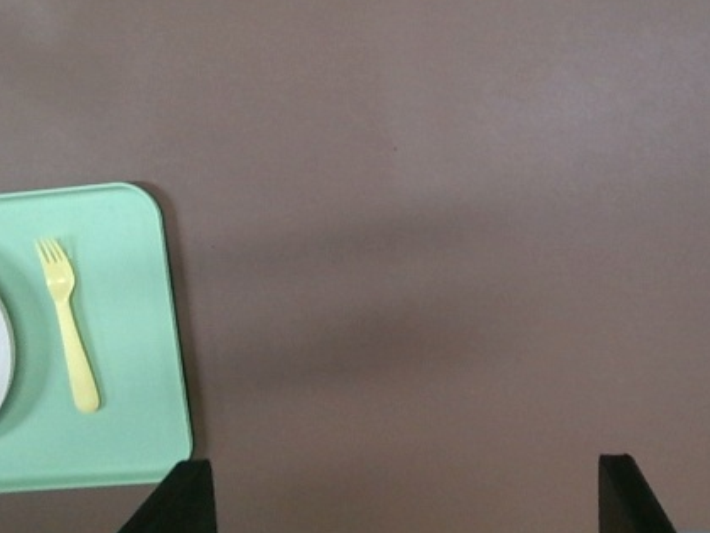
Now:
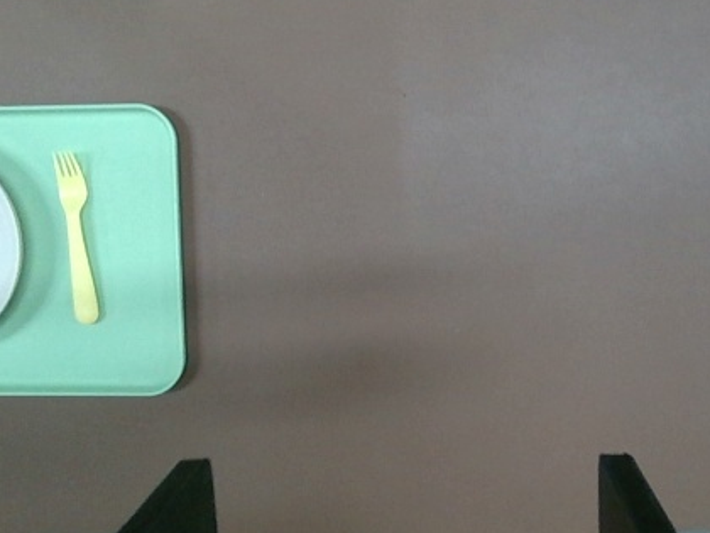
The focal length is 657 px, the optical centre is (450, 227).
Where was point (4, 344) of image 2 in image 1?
[7, 438]
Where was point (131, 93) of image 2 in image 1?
[108, 170]
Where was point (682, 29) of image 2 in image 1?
[687, 51]
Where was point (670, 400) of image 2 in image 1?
[704, 446]
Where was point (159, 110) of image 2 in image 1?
[139, 186]
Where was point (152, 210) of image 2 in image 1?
[144, 290]
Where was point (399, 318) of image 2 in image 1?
[410, 383]
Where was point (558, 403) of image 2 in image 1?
[585, 458]
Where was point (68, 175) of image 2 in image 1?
[53, 261]
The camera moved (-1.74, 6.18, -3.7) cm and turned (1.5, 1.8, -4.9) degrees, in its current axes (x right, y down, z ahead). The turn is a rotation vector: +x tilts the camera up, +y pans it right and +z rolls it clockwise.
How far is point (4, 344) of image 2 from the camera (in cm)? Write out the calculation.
In image 1: (7, 438)
Lens distortion: small
Corrected for the turn = (7, 438) rotated by (-1.5, -1.8, 4.9) degrees = (-45, 421)
Shift in y = 421 - 344 = 77 px
Pixels from centre = 421 - 227 = 194 px
Depth = (focal length * move down - pixels from centre * move ahead) / shift = (657 * 6.18 - 194 * (-3.7)) / 77 = (4060.26 - (-717.8)) / 77 = 4778.06 / 77 = 62.1 cm
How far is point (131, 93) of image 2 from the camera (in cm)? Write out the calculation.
In image 1: (108, 170)
Lens distortion: small
Corrected for the turn = (108, 170) rotated by (-1.5, -1.8, 4.9) degrees = (88, 156)
Shift in y = 156 - 93 = 63 px
Pixels from centre = 156 - 227 = -71 px
Depth = (focal length * move down - pixels from centre * move ahead) / shift = (657 * 6.18 - (-71) * (-3.7)) / 63 = (4060.26 - 262.7) / 63 = 3797.56 / 63 = 60.3 cm
